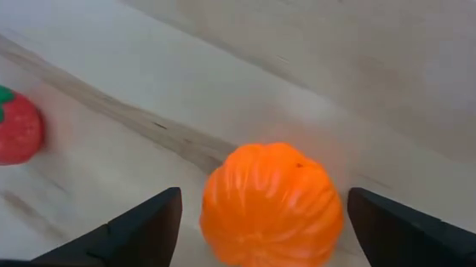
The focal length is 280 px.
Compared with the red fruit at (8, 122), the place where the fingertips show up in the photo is lower.
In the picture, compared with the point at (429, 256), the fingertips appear higher.
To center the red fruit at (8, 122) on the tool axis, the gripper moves 0.131 m to the left and 0.021 m up.
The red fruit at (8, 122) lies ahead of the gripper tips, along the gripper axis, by 0.039 m.
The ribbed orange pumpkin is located 0.020 m from the end effector's fingertips.
